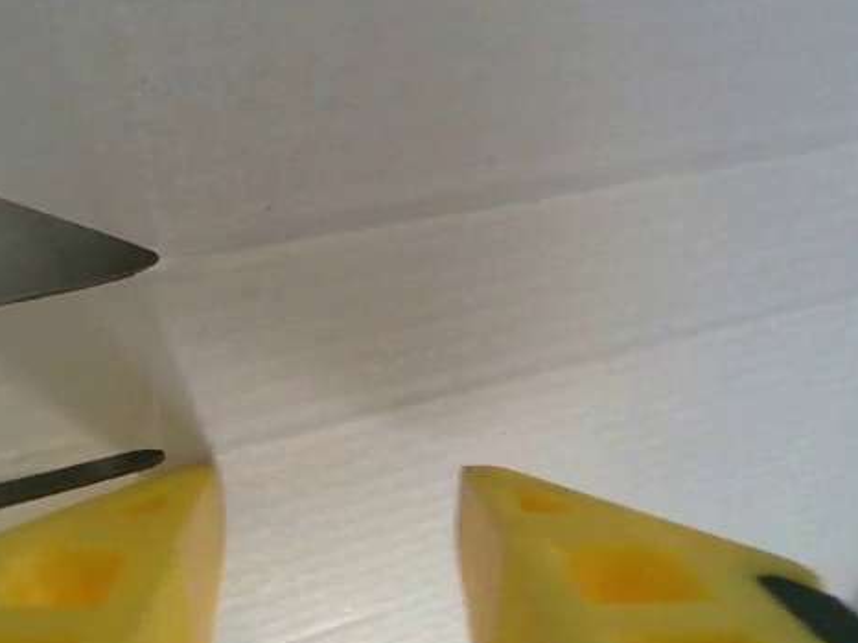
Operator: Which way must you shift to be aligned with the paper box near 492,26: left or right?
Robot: right
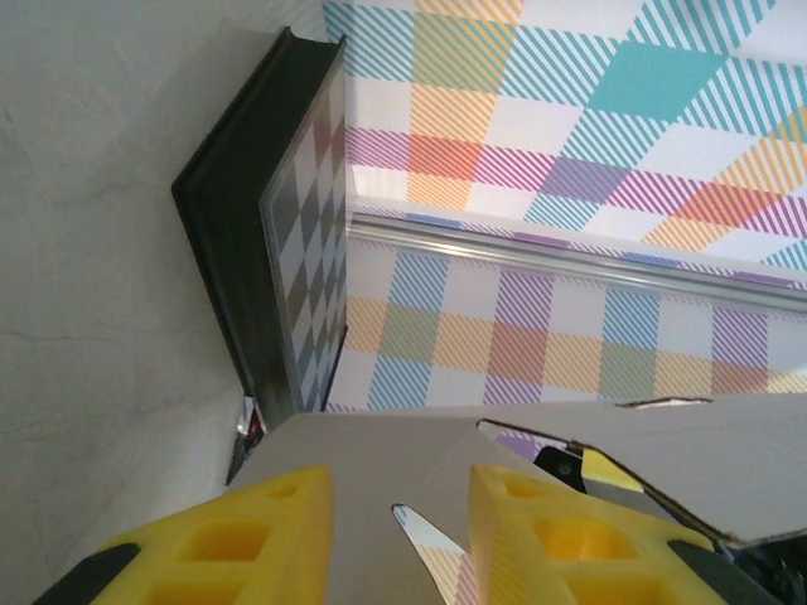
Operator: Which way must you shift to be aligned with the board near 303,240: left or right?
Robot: left
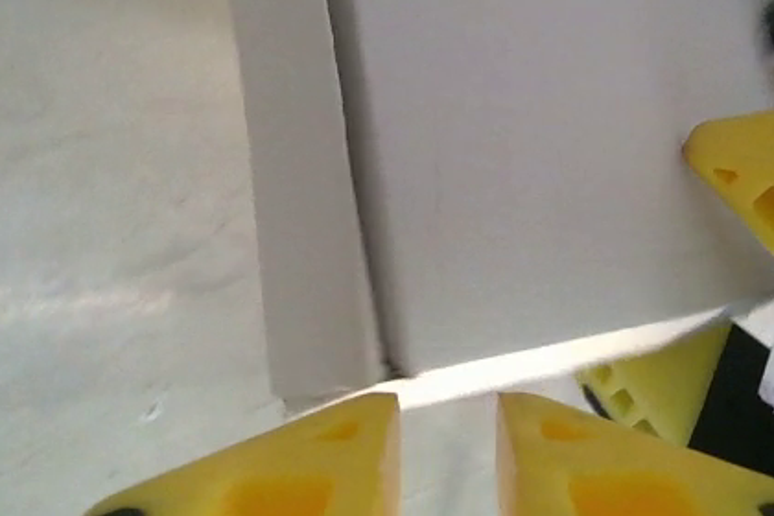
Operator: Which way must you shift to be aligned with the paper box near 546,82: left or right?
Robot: right
